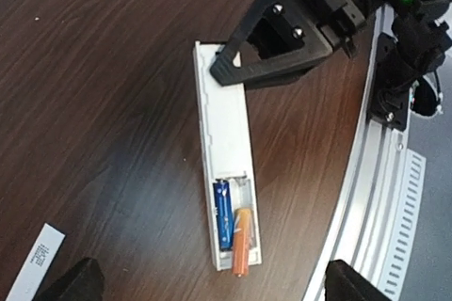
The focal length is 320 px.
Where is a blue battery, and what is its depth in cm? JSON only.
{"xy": [221, 187], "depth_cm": 19.3}
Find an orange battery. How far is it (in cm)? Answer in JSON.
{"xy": [242, 234], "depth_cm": 18.4}
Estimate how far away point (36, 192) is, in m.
0.339
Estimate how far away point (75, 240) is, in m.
0.319
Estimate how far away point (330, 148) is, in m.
0.402
